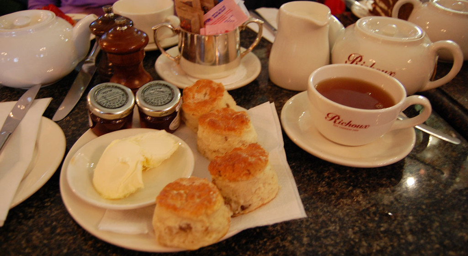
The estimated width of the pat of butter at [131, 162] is 4.9cm.
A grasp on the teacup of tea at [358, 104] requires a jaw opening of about 8.2cm.
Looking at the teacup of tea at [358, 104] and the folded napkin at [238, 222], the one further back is the teacup of tea.
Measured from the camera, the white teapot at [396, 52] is 43.0cm away.
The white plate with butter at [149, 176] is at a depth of 35.1cm.
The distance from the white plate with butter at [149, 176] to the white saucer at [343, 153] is 19.5cm.
